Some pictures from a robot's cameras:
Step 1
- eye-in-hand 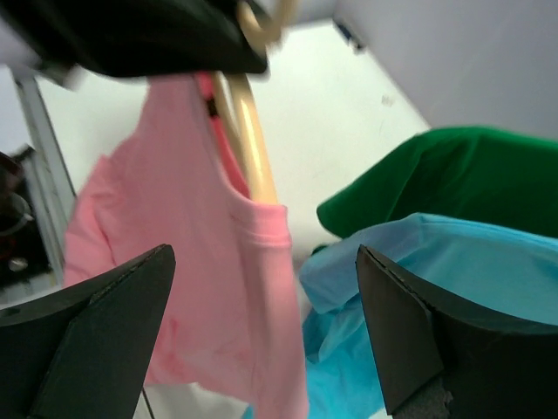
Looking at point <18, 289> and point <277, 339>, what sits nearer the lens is point <277, 339>.
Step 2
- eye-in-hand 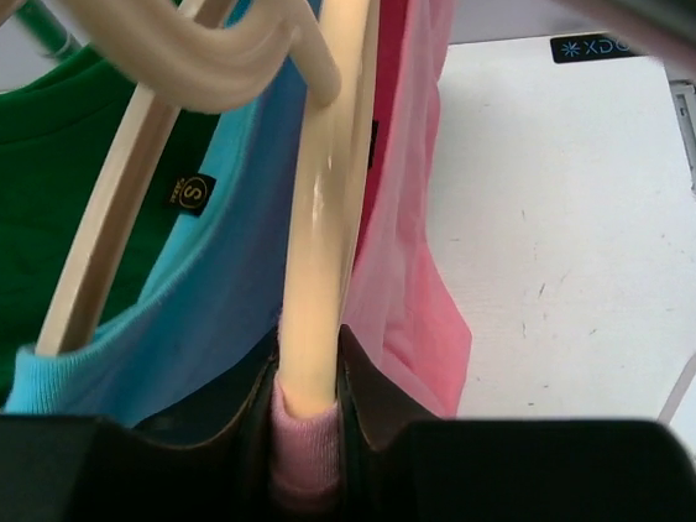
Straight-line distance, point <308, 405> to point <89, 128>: 168 mm.
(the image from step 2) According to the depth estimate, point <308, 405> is 103 mm from the camera.
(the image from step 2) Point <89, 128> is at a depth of 204 mm.
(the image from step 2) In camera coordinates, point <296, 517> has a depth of 92 mm.
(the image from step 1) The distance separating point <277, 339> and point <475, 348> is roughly 116 mm.
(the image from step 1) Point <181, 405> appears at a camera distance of 437 mm.
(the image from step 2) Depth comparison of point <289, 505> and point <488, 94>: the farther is point <488, 94>.
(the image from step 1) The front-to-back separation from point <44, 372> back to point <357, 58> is 735 mm.
